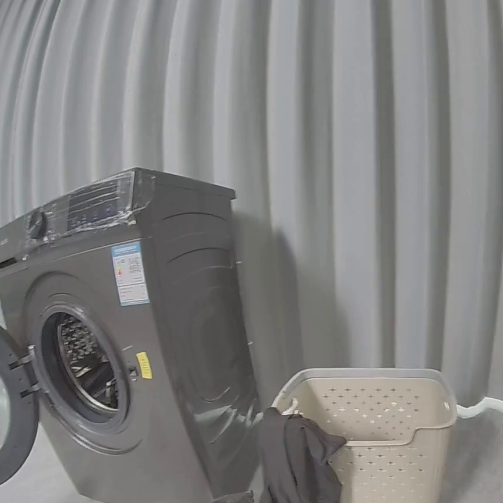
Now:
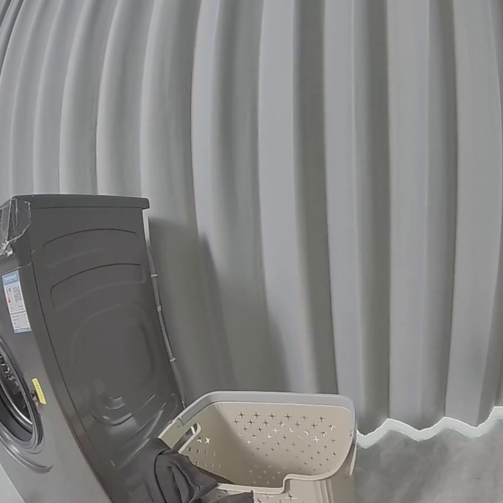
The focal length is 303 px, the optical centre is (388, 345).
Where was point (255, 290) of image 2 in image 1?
[326, 281]
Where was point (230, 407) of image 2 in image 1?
[323, 382]
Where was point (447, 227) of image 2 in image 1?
[498, 230]
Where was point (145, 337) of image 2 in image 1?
[233, 320]
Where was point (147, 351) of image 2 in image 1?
[234, 333]
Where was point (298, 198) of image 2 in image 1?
[374, 199]
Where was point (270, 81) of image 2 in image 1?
[346, 91]
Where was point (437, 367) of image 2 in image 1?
[485, 352]
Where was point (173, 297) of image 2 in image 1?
[248, 285]
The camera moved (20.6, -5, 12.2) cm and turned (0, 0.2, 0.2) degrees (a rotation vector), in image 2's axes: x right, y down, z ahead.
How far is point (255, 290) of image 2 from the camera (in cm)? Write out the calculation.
Match in image 1: (326, 281)
Lens distortion: too large to triangulate
Depth by eye: about 92.3 cm
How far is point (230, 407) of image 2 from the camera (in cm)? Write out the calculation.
Match in image 1: (323, 382)
Lens distortion: too large to triangulate
Depth by eye: about 67.9 cm
